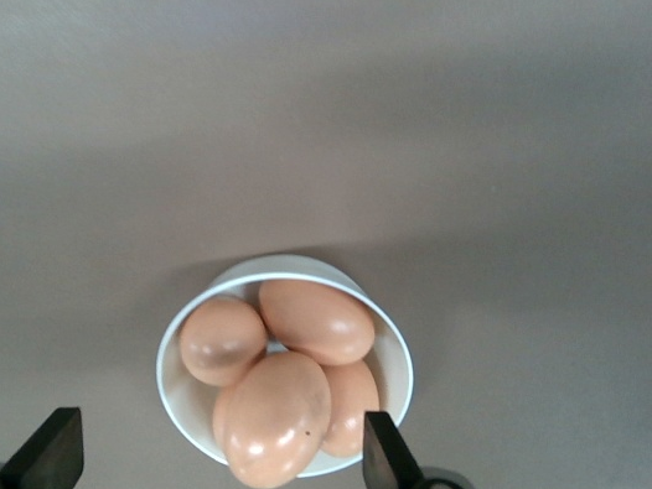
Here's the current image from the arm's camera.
Which side of the frame must the bowl located at (187, 399) be shifted toward so it is in line with the gripper?
Answer:
right
Is the brown egg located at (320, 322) found to the left or right of the bowl located at (187, 399) in this wrist-cam image?
Answer:
right
